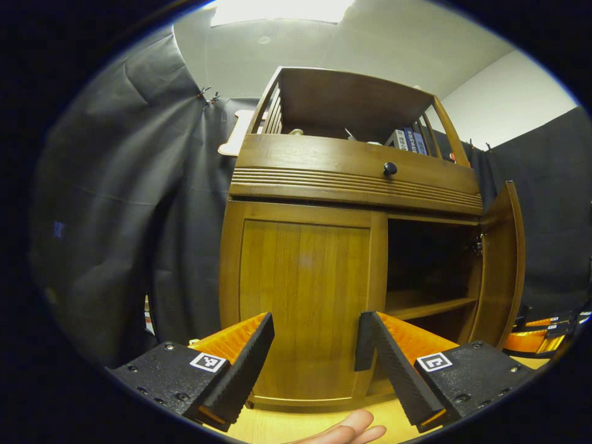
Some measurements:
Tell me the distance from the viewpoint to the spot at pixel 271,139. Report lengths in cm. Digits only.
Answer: 32.8
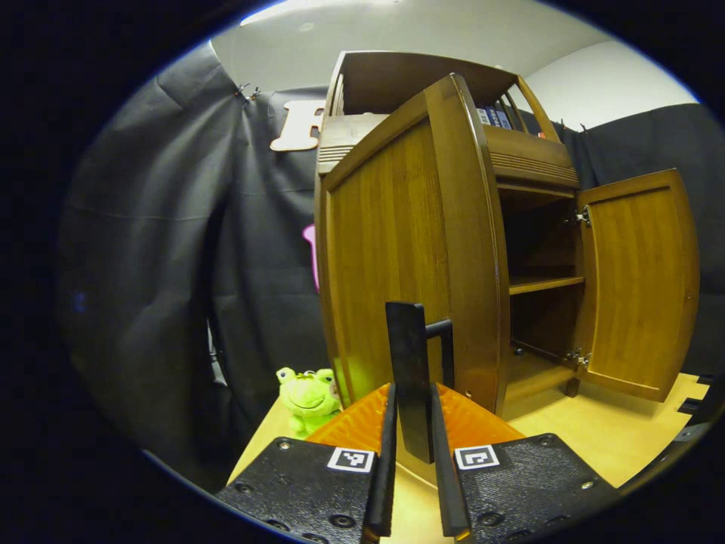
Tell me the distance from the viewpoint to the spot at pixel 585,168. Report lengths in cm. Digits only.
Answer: 68.0
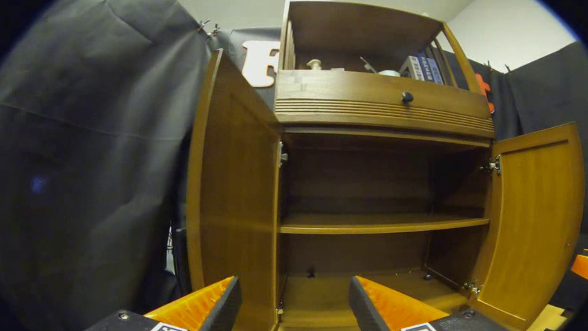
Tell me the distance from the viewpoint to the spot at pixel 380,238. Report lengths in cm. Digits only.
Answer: 71.1
